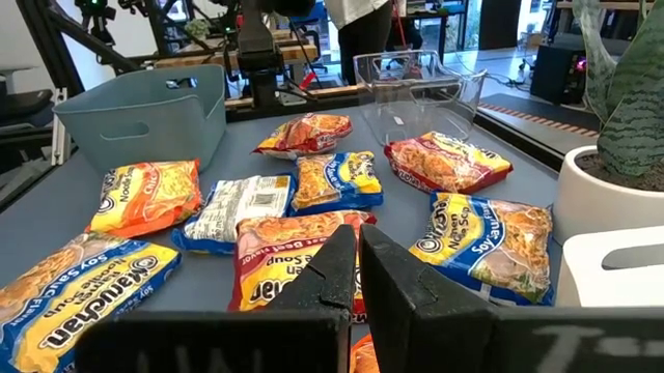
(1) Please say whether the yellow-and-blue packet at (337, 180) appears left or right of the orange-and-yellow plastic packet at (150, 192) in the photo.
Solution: right
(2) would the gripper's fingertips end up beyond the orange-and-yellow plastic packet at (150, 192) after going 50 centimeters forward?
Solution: yes
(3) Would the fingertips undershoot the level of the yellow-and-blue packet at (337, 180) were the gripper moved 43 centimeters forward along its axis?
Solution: no
